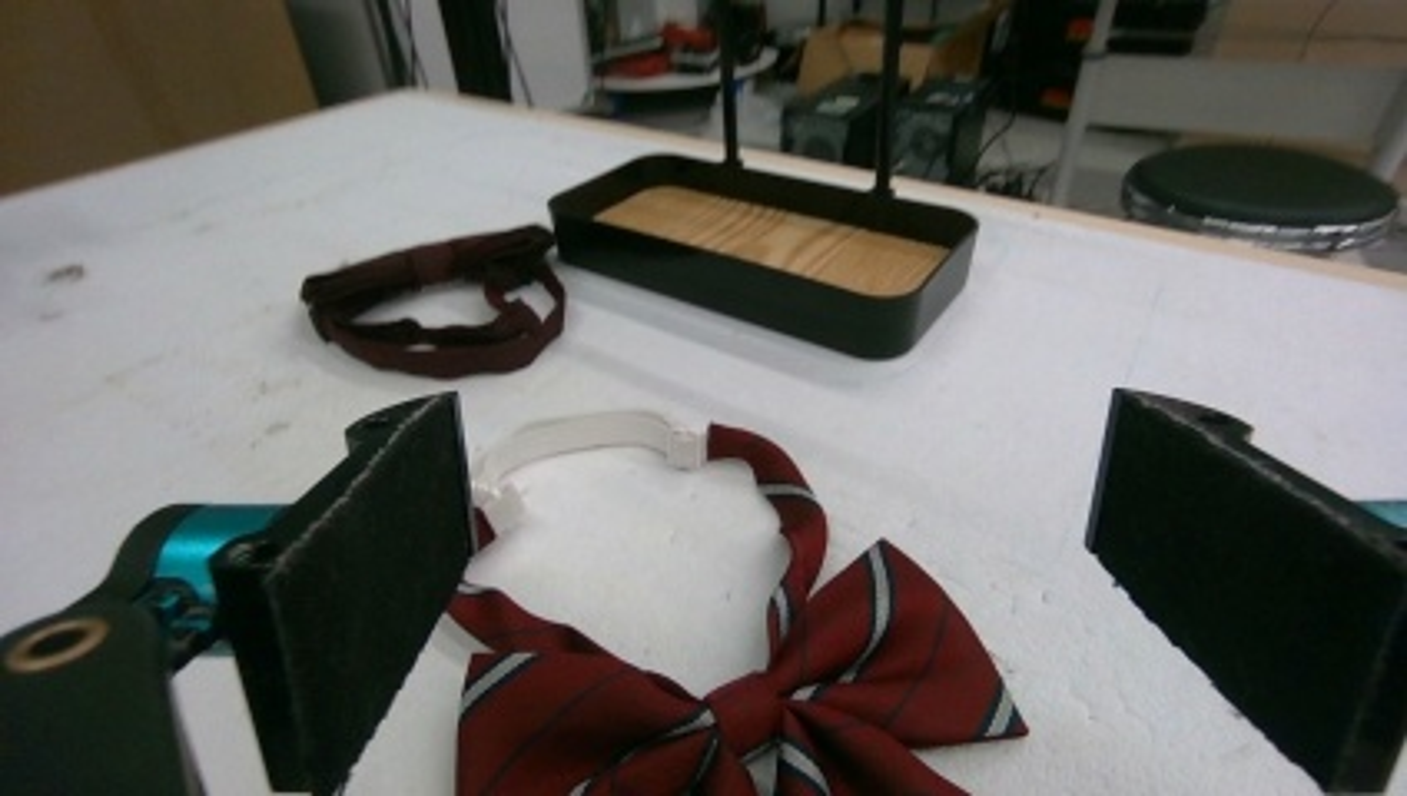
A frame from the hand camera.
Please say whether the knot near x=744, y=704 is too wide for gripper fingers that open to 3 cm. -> no
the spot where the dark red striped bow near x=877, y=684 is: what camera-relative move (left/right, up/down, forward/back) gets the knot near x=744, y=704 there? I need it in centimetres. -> 3.2 to the right, 0.1 up, 0.8 forward
